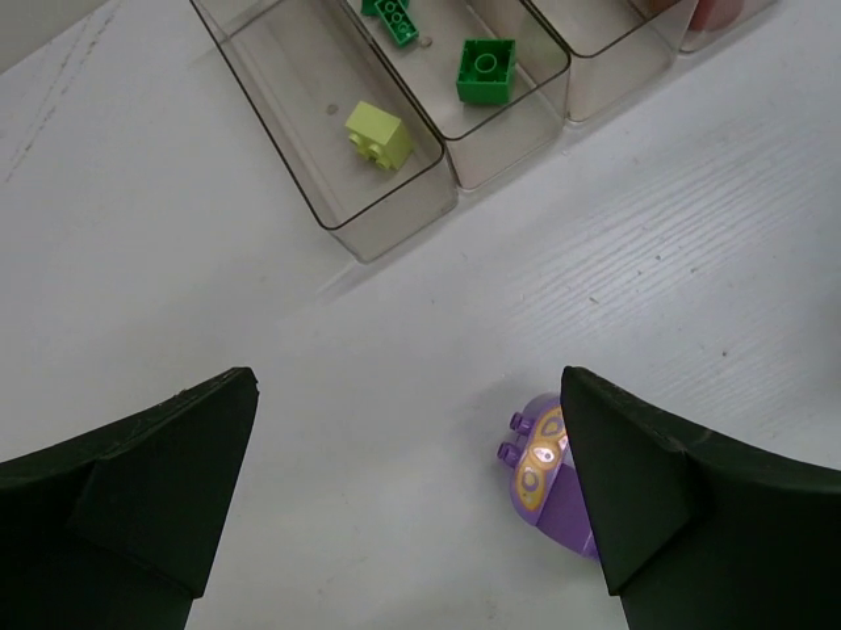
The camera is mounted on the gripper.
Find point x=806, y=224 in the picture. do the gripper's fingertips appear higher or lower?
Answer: The gripper's fingertips are lower in the picture.
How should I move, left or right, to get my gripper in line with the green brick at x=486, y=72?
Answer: Right, judging by the image.
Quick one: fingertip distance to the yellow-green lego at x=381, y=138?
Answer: I estimate 201 mm.
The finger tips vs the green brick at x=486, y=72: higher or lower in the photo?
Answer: The finger tips are lower in the photo.
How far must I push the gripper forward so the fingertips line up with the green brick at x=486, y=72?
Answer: About 230 mm, forward only.
